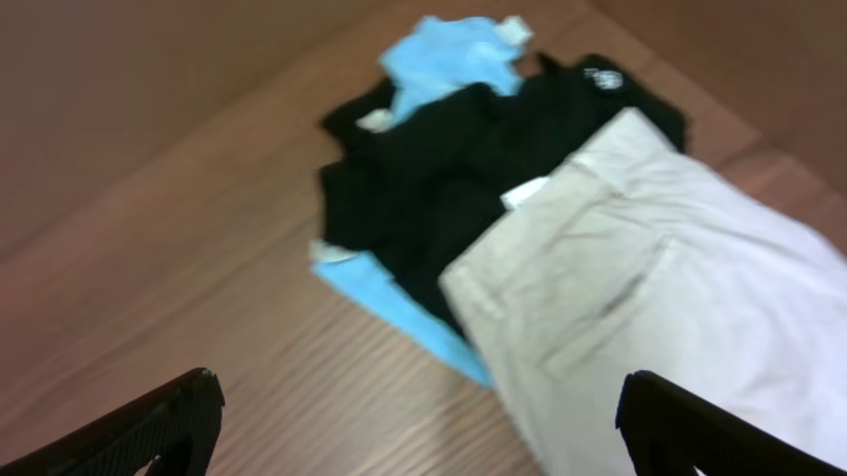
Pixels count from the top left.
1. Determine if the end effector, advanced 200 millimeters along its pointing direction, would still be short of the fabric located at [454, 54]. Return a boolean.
True
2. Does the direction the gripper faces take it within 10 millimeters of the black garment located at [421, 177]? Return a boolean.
False
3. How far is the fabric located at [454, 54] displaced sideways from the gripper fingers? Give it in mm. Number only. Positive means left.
-33
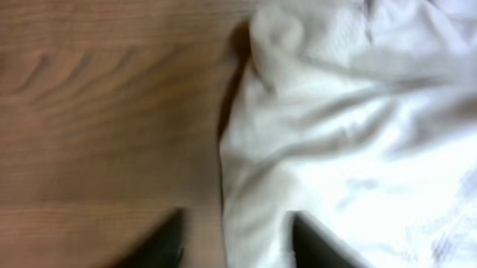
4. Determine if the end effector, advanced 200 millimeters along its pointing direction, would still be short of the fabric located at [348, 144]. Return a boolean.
False
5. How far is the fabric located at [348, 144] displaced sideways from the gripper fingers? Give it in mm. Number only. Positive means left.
-86
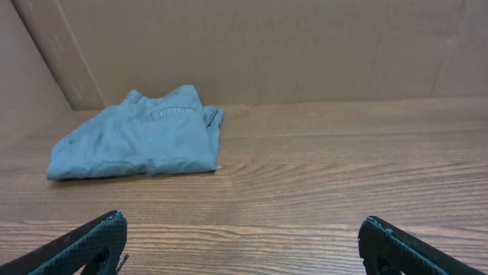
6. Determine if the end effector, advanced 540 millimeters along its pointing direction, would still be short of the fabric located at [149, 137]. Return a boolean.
False
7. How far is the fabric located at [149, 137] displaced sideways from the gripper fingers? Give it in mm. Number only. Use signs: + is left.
168
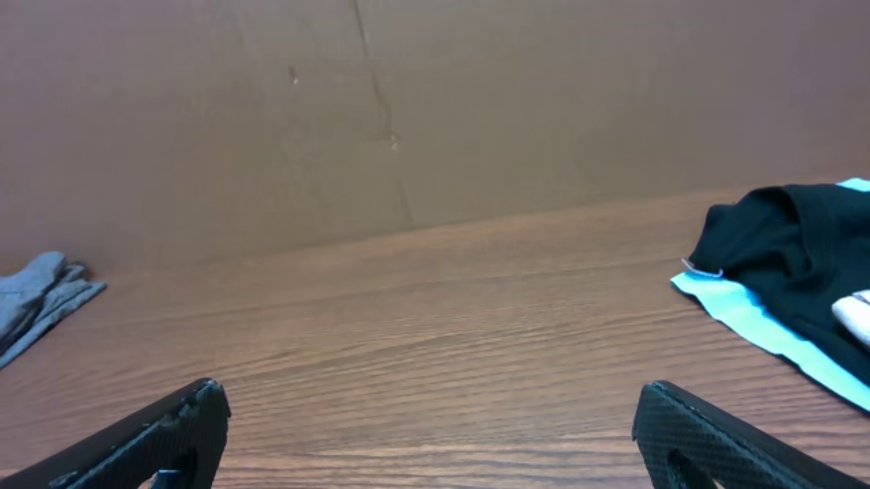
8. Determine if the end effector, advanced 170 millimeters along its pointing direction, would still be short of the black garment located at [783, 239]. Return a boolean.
True
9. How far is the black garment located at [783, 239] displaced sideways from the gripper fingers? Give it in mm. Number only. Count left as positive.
-295
